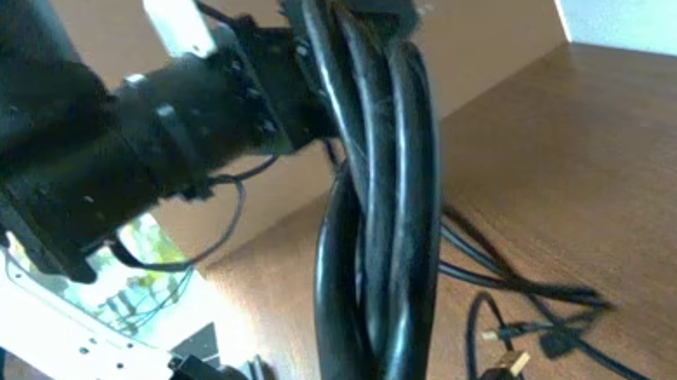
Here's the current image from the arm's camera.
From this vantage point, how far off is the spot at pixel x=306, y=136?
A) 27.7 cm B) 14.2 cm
A)
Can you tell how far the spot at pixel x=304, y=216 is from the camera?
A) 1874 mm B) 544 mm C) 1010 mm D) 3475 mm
C)
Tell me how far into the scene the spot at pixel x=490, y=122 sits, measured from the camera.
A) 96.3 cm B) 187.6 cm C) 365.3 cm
A)
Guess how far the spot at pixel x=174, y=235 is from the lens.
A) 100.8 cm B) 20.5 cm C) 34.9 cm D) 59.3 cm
A)
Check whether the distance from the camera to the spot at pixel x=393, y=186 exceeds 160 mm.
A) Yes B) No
B)
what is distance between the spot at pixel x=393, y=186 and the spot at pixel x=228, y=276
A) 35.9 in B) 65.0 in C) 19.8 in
A)
